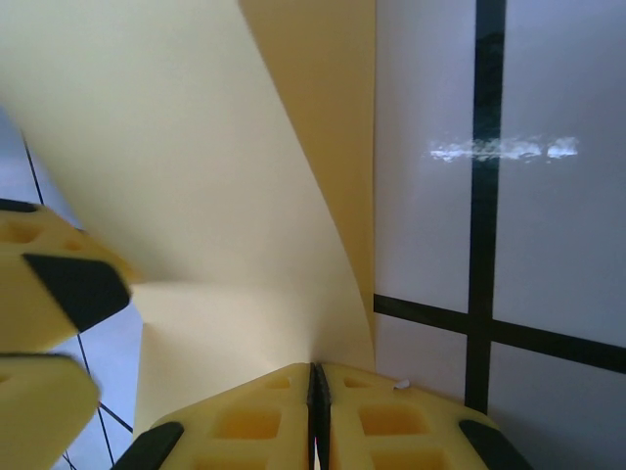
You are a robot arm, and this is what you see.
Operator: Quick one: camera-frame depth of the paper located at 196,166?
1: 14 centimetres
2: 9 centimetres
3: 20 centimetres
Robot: 2
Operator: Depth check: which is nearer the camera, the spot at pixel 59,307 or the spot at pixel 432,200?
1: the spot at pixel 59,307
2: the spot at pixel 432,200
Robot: 2
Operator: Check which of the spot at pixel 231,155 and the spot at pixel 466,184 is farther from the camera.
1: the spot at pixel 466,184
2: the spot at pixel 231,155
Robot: 2
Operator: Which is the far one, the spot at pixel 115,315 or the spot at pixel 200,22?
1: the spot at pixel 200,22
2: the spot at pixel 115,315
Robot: 2
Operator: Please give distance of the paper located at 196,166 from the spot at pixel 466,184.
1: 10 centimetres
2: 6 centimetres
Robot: 2
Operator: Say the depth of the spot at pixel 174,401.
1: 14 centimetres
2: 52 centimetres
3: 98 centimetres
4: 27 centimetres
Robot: 1
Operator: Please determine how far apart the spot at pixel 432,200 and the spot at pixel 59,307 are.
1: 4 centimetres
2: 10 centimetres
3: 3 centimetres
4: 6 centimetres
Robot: 2
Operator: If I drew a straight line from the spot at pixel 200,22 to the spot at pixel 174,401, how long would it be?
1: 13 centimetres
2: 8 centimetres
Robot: 1
